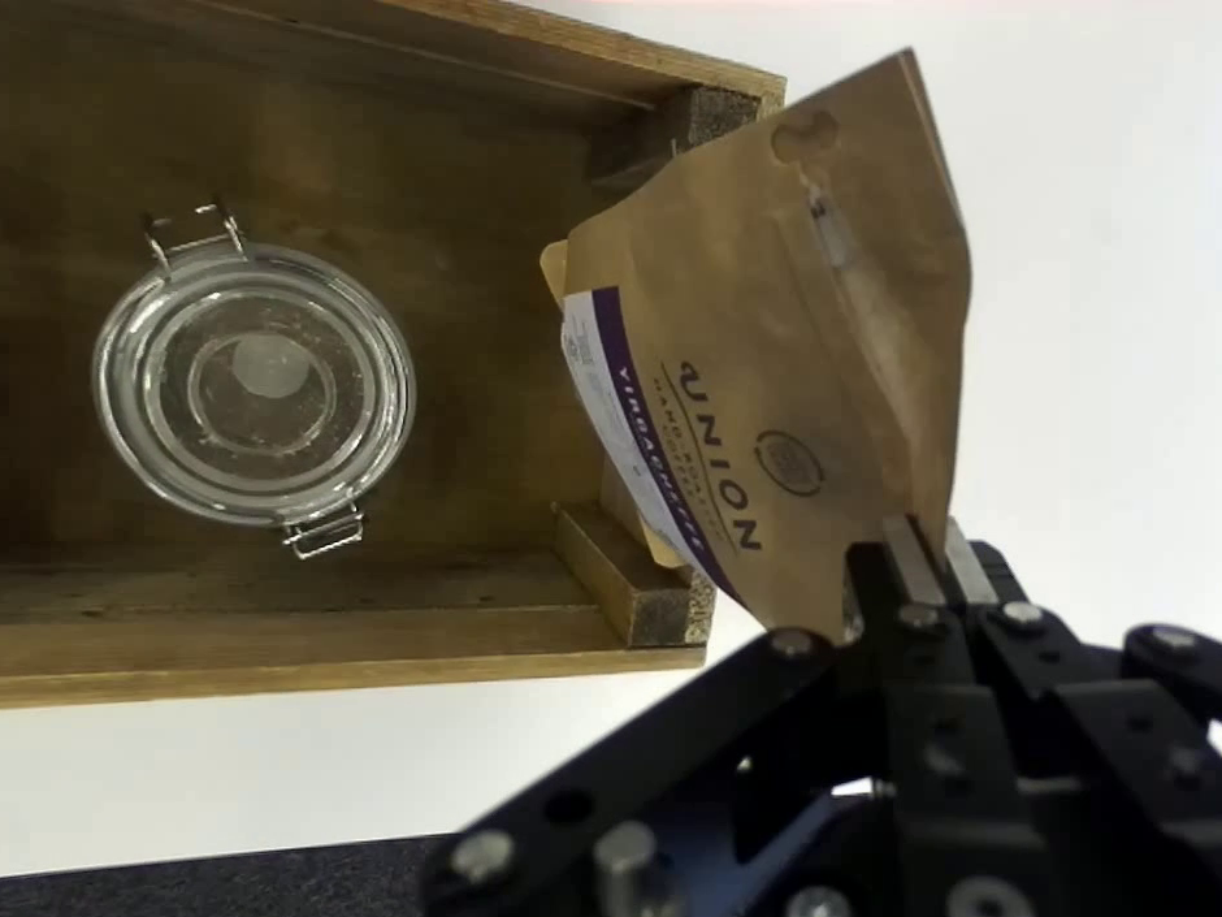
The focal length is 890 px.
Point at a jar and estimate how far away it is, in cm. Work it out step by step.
Position in the image: (252, 359)
Edge pixels: (198, 514), (307, 253)
Apparent size = √((307 − 198)² + (514 − 253)²) = 283 px
Real size ≈ 9.3 cm
Depth = focal length × real size ÷ apparent size = 890 × 9.3 ÷ 283 = 29.2 cm
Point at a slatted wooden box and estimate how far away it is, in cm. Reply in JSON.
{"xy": [414, 132], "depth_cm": 38.7}
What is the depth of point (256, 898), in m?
1.162
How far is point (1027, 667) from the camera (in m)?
0.116
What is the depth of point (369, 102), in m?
0.377
